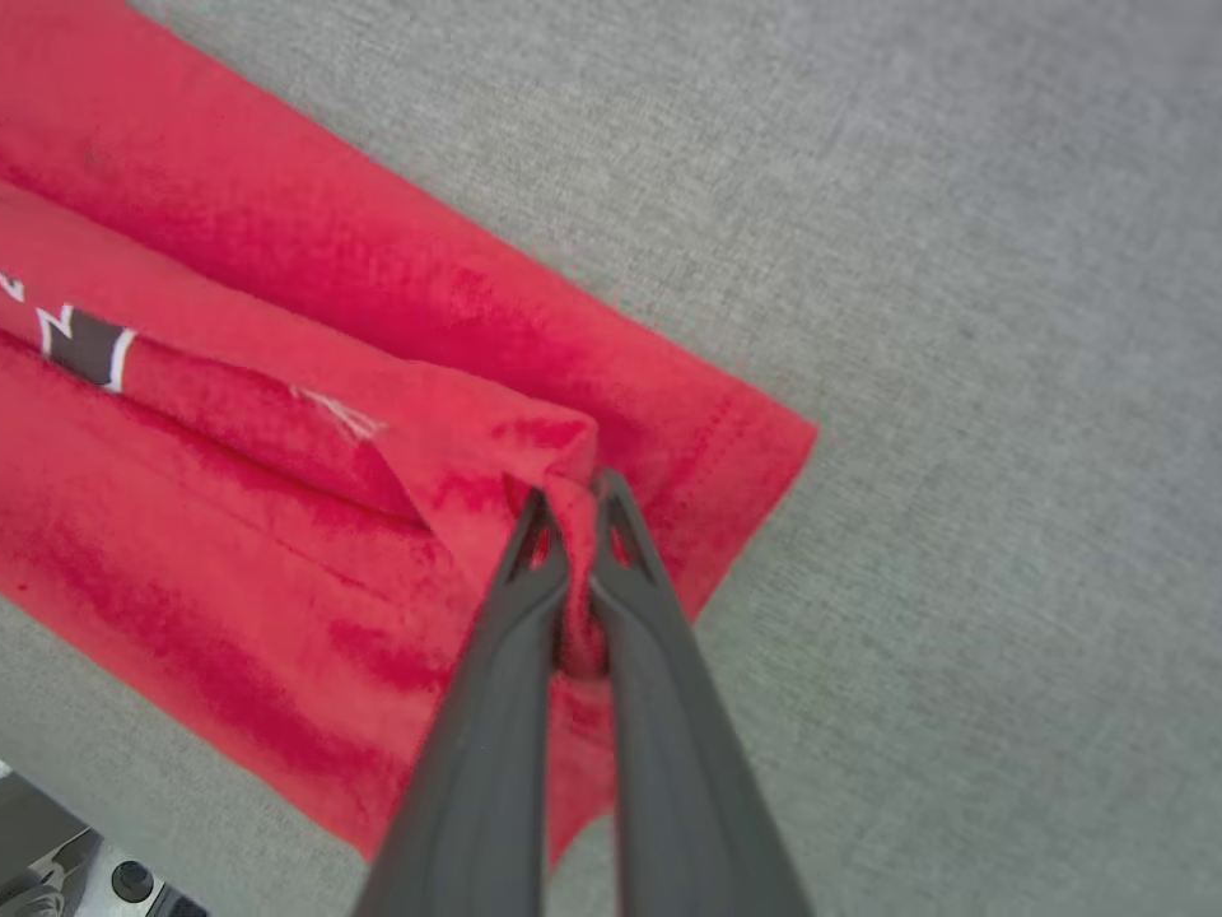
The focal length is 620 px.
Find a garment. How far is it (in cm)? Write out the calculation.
Pixel: (201, 383)
Edge pixels: (44, 623), (338, 140)
Apparent size = √((338 − 44)² + (623 − 140)²) = 565 px
Real size ≈ 14.3 cm
Distance = focal length × real size ÷ apparent size = 620 × 14.3 ÷ 565 = 15.7 cm
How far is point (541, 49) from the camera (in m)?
0.145
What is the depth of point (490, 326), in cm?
14.1
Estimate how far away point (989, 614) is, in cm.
13.5
